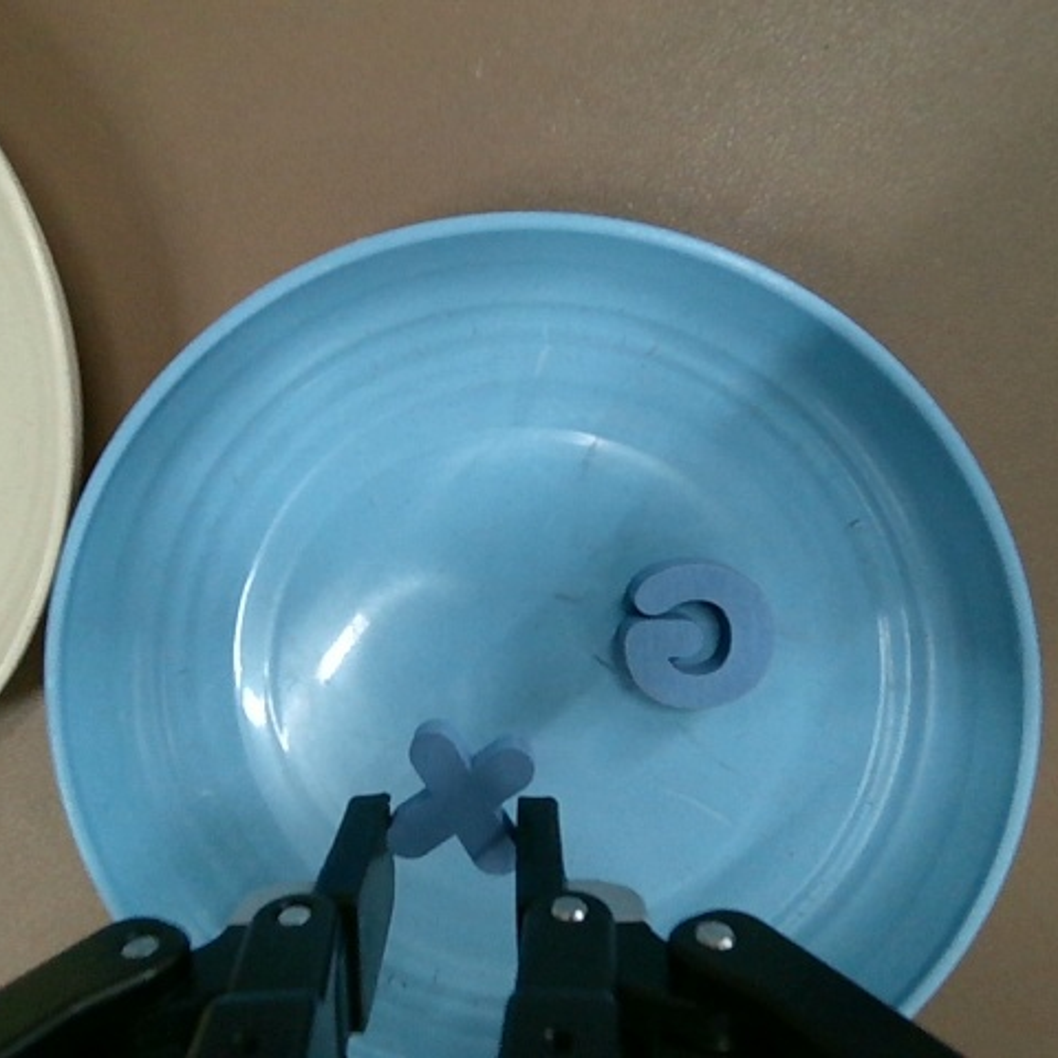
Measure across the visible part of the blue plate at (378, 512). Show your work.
Real size ~ 18.8 cm
Edge pixels: (68, 546), (1034, 642)
Size in pixels = sqrt((1034 - 68)**2 + (642 - 546)**2) = 971 px
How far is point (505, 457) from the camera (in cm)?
18.5
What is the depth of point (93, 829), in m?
0.18
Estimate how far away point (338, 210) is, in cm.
18.4
